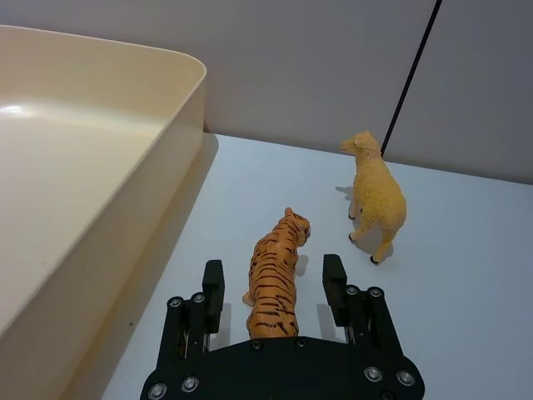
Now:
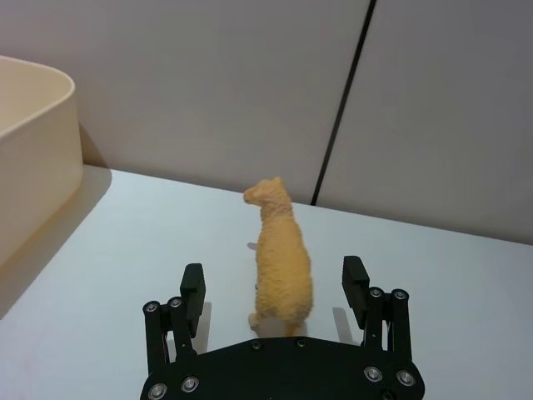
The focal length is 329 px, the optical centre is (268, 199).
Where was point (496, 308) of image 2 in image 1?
out of view
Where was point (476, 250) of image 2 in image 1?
[519, 199]
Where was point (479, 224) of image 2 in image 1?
[521, 178]
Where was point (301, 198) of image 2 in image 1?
hidden
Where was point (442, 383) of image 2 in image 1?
[495, 293]
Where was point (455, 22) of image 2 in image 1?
out of view
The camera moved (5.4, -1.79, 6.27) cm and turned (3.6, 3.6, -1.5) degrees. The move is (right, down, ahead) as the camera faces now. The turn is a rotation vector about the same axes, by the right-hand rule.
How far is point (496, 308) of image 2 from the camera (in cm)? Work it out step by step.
Same point in image 1: out of view, so can't triangulate
Estimated depth ≈ 25.2 cm
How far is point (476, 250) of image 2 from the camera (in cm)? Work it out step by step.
Same point in image 1: (519, 199)
Lens distortion: small
Corrected for the turn = (519, 199) rotated by (-3.6, -3.6, 1.5) degrees = (488, 225)
Shift in y = 225 - 250 = -25 px
Pixels from centre = 225 - 199 = 26 px
Depth = (focal length · move down - pixels from centre · move ahead) / shift = (329 · (-1.79) - 26 · 6.27) / (-25) = (-588.91 - 163.02) / (-25) = -751.93 / (-25) = 30.1 cm
